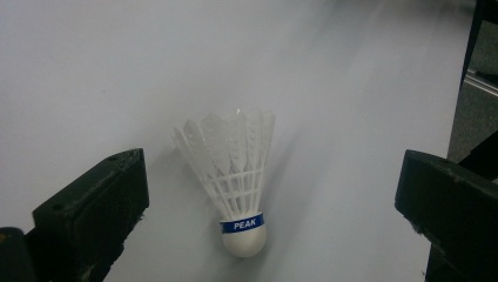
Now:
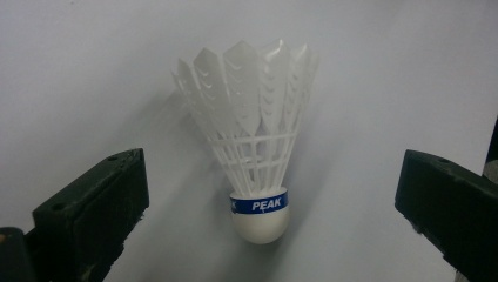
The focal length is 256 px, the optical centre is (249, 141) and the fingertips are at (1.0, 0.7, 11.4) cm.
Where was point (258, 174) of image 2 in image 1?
[236, 202]
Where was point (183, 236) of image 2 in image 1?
[186, 257]
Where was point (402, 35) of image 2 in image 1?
[356, 82]
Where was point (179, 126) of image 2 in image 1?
[180, 172]
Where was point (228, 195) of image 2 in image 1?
[219, 221]
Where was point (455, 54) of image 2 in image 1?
[404, 91]
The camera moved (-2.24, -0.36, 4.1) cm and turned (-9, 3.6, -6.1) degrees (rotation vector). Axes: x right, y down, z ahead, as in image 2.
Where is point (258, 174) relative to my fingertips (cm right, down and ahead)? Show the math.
Match in image 1: (236, 202)
Lens distortion: small
Without the rotation = (236, 202) rotated by (9, -3.6, 6.1) degrees = (216, 158)
Parallax in x = 216 - 258 = -42 px
Pixels from centre = 216 - 249 = -33 px
Depth = (focal length * move right - pixels from centre * move ahead) / parallax = (256 * (-2.24) - (-33) * 4.1) / (-42) = (-573.44 - (-135.3)) / (-42) = -438.14 / (-42) = 10.4 cm
Right of the camera = (x - centre x) * depth / focal length = (258 - 249) * 10.4 / 256 = 0.4 cm
Down from the camera = (y - centre y) * depth / focal length = (174 - 141) * 10.4 / 256 = 1.3 cm
From the fingertips = (right, down, depth) - fingertips = (0.4, 1.3, 10.4) - (1.0, 0.7, 11.4) = (-0.6, 0.6, -1.0) cm
Would closing now pinch that exact spot? yes
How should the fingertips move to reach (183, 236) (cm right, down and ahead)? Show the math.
Match in image 1: (186, 257)
Lens distortion: small
Without the rotation = (186, 257) rotated by (9, -3.6, 6.1) degrees = (163, 205)
Parallax in y = 205 - 236 = -31 px
Pixels from centre = 205 - 141 = 64 px
Depth = (focal length * move down - pixels from centre * move ahead) / parallax = (256 * (-0.36) - 64 * 4.1) / (-31) = (-92.16 - 262.4) / (-31) = -354.56 / (-31) = 11.4 cm
Right of the camera = (x - centre x) * depth / focal length = (183 - 249) * 11.4 / 256 = -2.9 cm
Down from the camera = (y - centre y) * depth / focal length = (236 - 141) * 11.4 / 256 = 4.2 cm
From the fingertips = (right, down, depth) - fingertips = (-2.9, 4.2, 11.4) - (1.0, 0.7, 11.4) = (-3.9, 3.5, 0.0) cm
Would closing now pinch that exact spot? no
